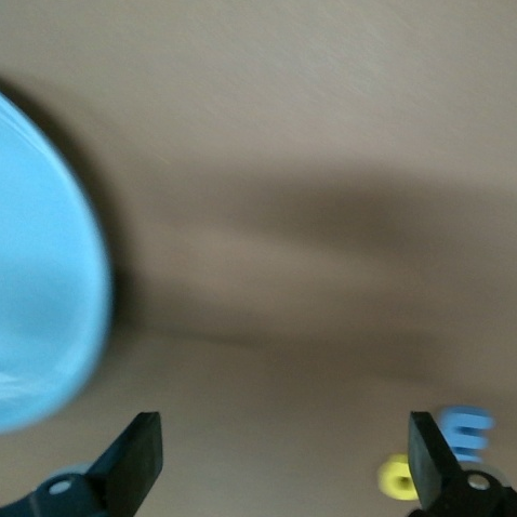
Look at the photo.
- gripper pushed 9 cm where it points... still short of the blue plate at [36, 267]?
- No.
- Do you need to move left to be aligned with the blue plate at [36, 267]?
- Yes.
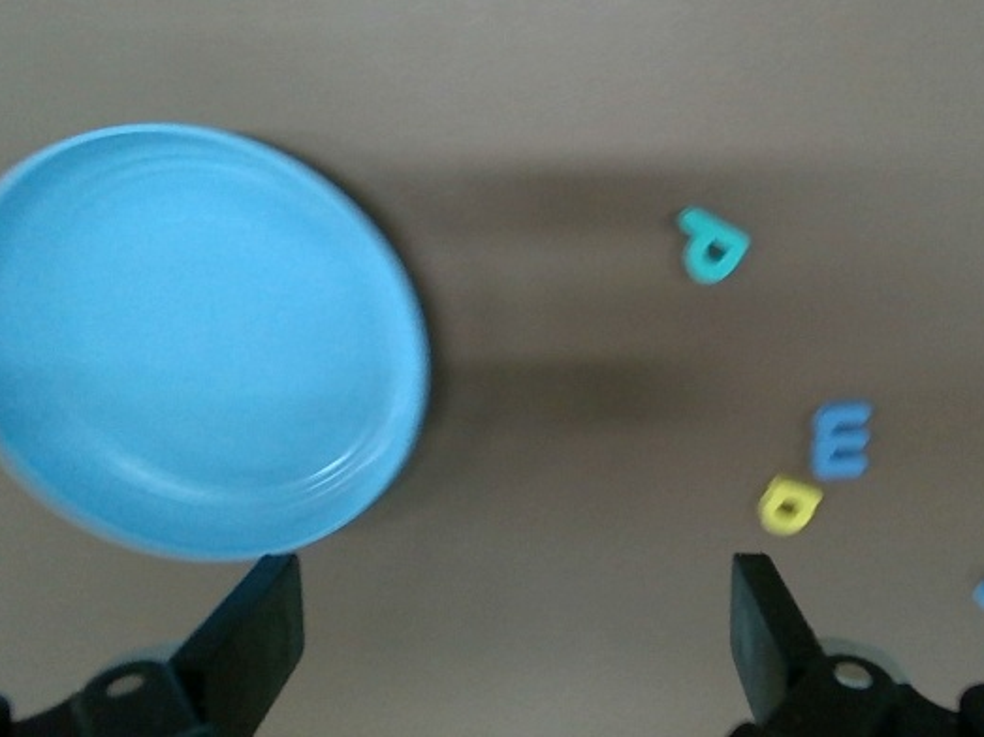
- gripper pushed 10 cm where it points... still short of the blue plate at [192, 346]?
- Yes.
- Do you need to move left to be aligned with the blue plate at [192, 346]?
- Yes.
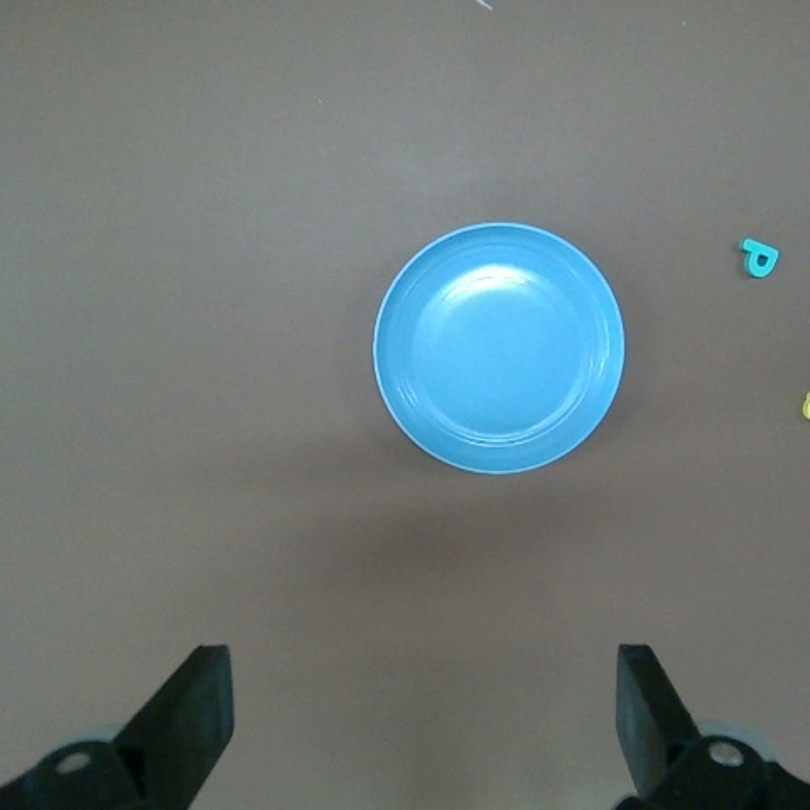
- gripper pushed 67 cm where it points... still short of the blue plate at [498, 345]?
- No.
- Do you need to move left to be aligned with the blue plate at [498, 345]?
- No.
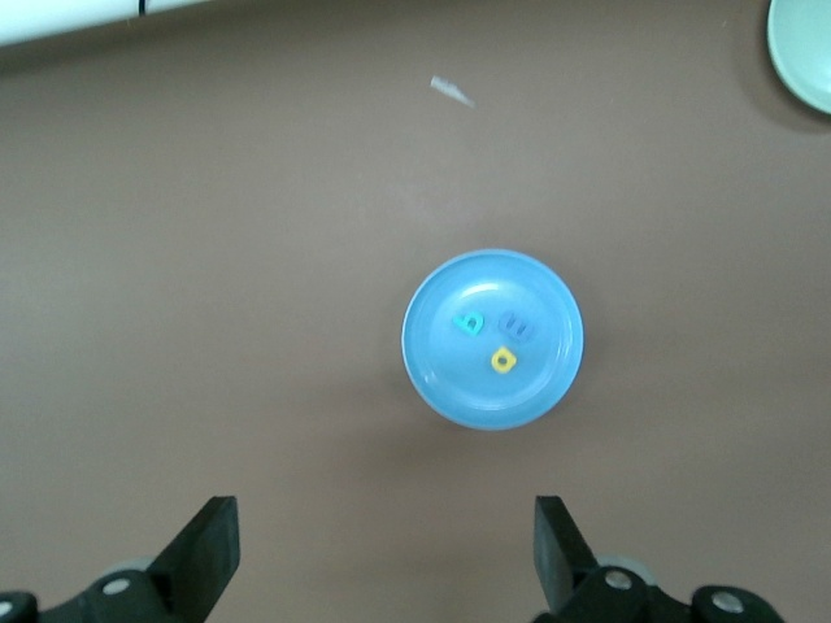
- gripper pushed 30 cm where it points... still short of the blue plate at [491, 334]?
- Yes.
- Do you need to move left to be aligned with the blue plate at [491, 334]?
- No.
